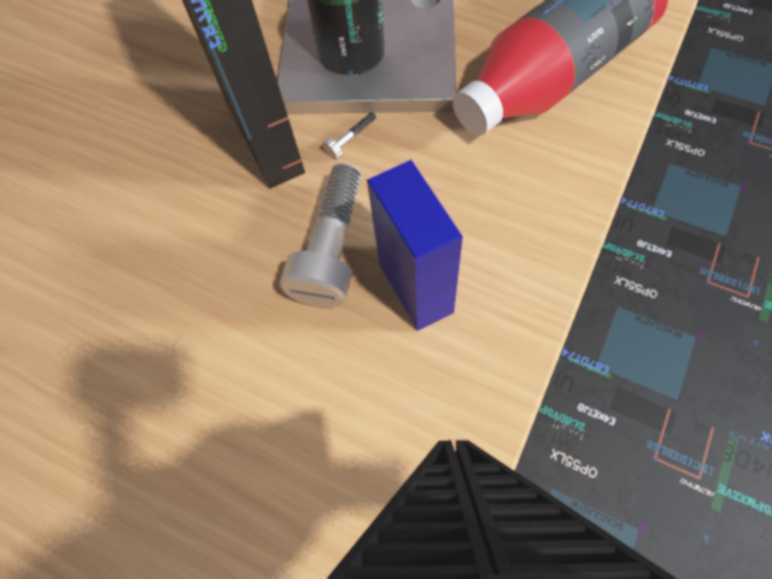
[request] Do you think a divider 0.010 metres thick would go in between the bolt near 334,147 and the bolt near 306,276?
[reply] yep
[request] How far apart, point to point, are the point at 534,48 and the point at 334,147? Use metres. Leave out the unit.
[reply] 0.135
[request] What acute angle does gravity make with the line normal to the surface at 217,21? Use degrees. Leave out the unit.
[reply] 90
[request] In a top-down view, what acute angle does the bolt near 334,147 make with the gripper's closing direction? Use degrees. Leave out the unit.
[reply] 44
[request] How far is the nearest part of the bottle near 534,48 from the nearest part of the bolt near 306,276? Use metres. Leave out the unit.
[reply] 0.074
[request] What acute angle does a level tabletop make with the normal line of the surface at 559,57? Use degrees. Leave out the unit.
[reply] 49
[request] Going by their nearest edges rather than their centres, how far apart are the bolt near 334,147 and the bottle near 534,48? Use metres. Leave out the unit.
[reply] 0.053
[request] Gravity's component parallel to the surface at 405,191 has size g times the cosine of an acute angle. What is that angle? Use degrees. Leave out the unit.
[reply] 90
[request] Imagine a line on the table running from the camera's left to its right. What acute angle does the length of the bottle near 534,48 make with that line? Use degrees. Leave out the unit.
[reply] 42
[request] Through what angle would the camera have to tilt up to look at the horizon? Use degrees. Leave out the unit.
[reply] 65
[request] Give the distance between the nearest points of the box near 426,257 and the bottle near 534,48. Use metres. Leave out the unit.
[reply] 0.081
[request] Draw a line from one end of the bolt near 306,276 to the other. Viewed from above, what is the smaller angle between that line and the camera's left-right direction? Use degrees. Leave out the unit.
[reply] 78
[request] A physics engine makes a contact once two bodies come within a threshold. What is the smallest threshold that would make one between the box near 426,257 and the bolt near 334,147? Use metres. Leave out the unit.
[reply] 0.081
